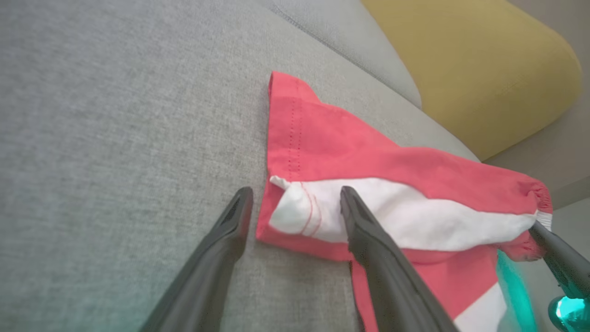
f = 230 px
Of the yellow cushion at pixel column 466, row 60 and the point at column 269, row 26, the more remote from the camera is the yellow cushion at pixel column 466, row 60.
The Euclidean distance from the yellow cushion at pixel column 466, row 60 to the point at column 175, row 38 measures 818 mm.
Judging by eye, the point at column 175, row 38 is 127 mm from the camera.
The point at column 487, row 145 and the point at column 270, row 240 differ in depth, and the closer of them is the point at column 270, row 240.
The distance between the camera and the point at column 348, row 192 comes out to 101 mm.
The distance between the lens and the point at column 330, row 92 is 205 mm.
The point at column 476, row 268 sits 143 mm from the camera.
